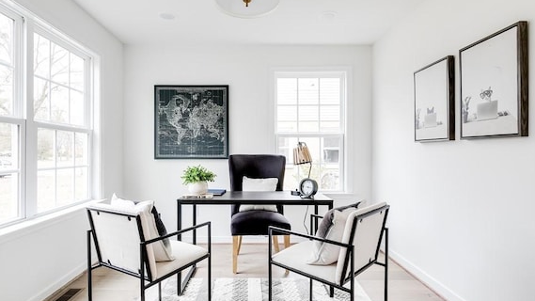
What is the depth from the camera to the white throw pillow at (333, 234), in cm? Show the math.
Edges: (342, 209), (321, 265)
Real size across the view ~ 33.2 cm
Size in pixels = sqrt((342 - 321)**2 + (265 - 209)**2) = 60 px
Focal length ~ 300 px
Distance from the camera = focal length * real size / size in pixels = 300 * 33.2 / 60 = 166.0 cm
